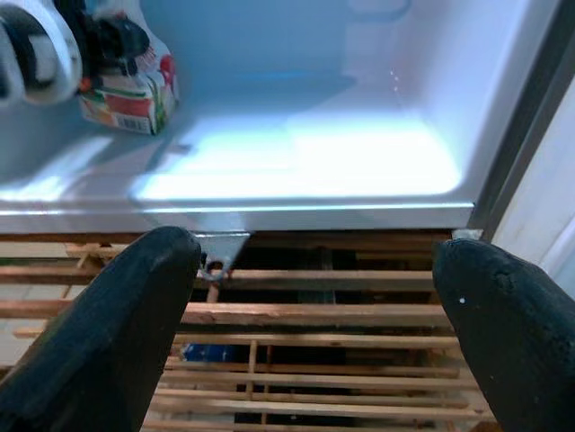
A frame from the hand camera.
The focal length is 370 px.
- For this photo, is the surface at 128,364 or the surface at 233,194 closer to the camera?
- The surface at 128,364 is nearer.
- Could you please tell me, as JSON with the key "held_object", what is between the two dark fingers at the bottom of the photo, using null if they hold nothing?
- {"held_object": null}
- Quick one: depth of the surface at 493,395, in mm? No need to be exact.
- I'd estimate 78 millimetres.
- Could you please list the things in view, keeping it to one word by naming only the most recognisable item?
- Carton
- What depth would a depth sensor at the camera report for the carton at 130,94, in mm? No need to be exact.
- Estimated at 291 millimetres.
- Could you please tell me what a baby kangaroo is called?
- A joey
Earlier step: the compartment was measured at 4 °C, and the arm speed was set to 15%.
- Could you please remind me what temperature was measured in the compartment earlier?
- 4 °C
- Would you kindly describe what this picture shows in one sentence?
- Two dark gripper fingers are open in front of a slatted wooden rack, below a pale, brightly lit compartment where a colourful carton sits beside a black and white device.
